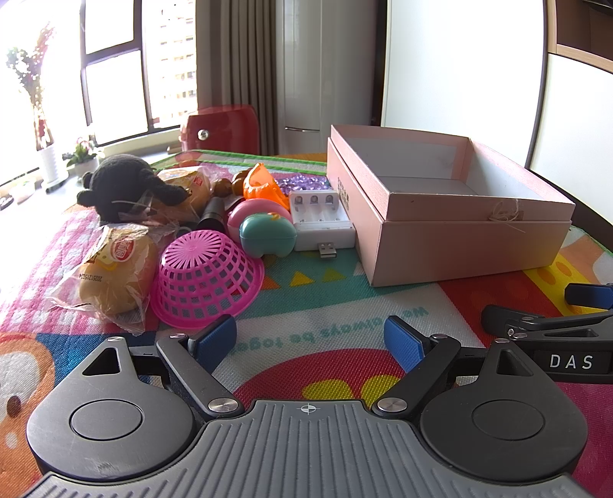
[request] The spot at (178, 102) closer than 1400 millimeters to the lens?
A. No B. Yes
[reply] A
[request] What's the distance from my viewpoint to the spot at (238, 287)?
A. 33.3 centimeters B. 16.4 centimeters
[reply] B
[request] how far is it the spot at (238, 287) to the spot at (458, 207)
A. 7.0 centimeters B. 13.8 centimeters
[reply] B
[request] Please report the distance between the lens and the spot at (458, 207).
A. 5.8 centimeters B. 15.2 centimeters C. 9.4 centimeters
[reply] B
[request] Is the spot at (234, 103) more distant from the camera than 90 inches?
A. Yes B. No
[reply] B
